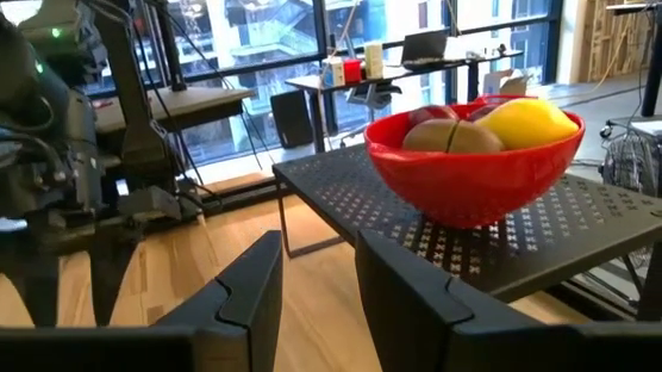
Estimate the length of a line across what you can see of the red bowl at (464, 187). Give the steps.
Actual size ≈ 12.1 cm
Opposite edges: (378, 170), (566, 170)
Size in pixels = 566 - 378 = 188 px
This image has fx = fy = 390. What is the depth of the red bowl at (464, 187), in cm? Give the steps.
Depth = focal length × actual size / size in pixels = 390 × 12.1 / 188 = 25.1 cm
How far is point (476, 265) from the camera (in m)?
0.248
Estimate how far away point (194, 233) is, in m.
0.647
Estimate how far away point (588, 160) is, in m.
2.659
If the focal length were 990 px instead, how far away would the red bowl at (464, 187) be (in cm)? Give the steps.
Depth = focal length × actual size / size in pixels = 990 × 12.1 / 188 = 63.7 cm
